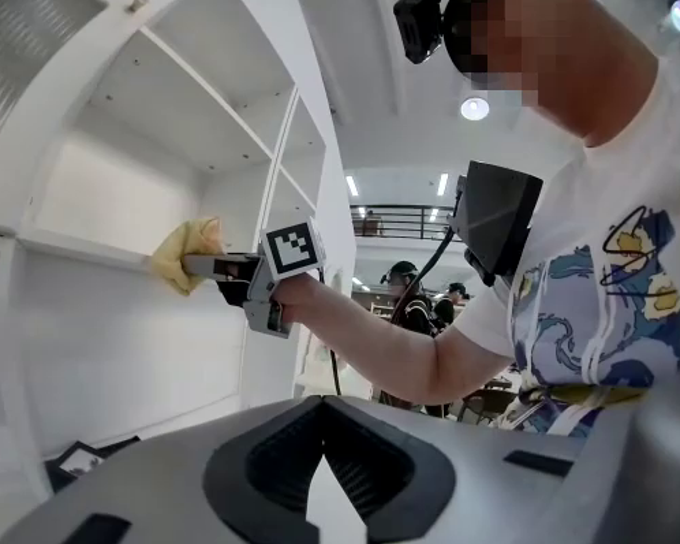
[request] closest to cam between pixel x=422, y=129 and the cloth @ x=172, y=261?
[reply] cloth @ x=172, y=261
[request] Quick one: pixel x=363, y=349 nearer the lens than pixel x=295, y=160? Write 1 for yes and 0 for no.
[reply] 1
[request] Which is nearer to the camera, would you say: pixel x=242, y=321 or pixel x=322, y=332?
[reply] pixel x=322, y=332
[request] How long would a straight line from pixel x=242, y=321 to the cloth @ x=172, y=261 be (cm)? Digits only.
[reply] 56.8
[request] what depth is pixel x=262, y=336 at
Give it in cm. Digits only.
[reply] 71.8
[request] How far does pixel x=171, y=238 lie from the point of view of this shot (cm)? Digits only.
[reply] 22.8
